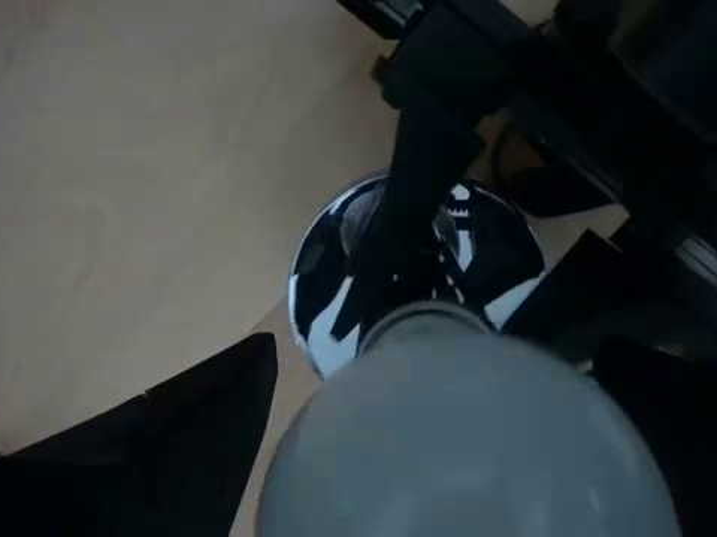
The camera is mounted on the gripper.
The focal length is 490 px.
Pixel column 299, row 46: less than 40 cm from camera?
Yes
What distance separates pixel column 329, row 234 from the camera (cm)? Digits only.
19.2
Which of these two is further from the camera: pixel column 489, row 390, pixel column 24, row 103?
pixel column 24, row 103
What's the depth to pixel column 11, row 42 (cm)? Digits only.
18.2
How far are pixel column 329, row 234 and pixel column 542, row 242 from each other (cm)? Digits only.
8.5
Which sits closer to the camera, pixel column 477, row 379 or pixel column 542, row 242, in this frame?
pixel column 477, row 379
